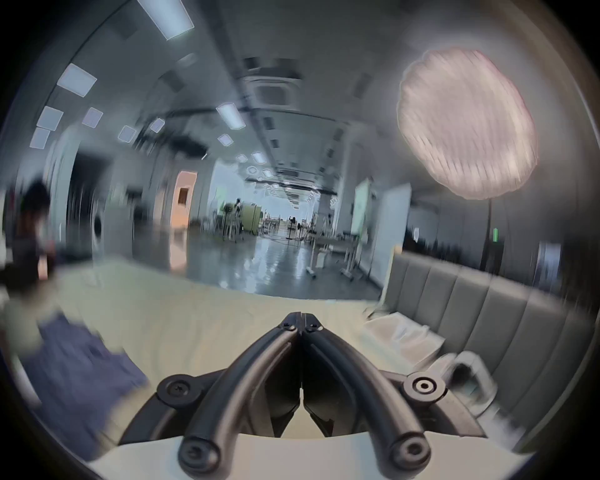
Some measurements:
The camera sees pixel (410, 312) at a depth of 74.9 cm.
The camera sees pixel (161, 181) at a depth of 519.1 cm.
The camera sees pixel (397, 286) at a depth of 91.9 cm.
The camera sees pixel (404, 126) at a depth of 82.7 cm.
